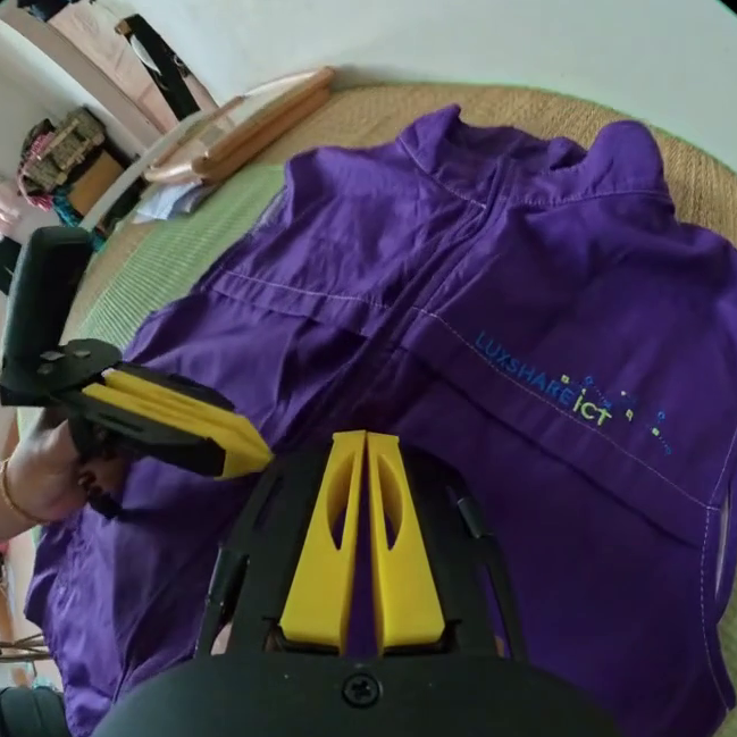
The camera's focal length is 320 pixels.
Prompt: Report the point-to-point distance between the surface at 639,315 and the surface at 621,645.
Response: about 200 mm

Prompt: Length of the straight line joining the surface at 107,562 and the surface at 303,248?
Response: about 349 mm

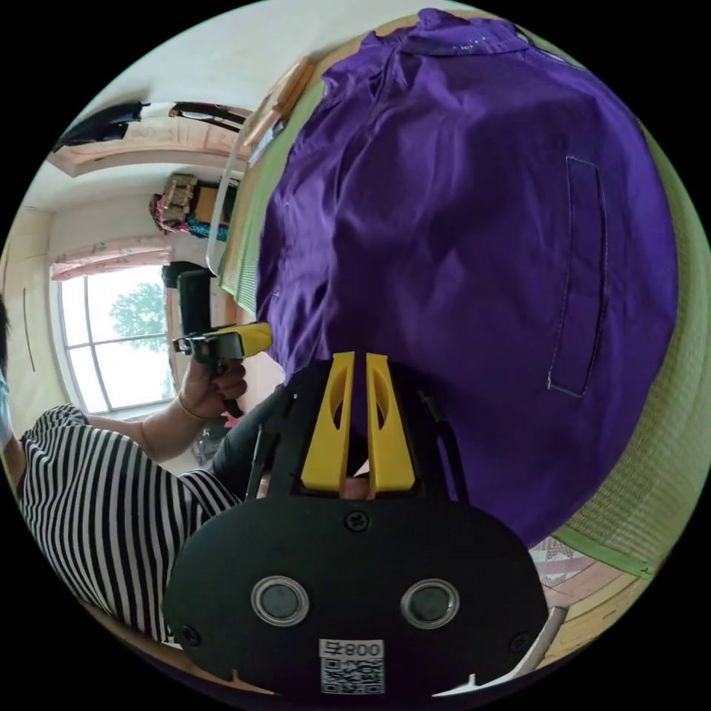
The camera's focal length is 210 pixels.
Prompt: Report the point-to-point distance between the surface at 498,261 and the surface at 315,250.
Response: about 234 mm

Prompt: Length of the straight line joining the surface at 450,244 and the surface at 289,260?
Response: about 290 mm

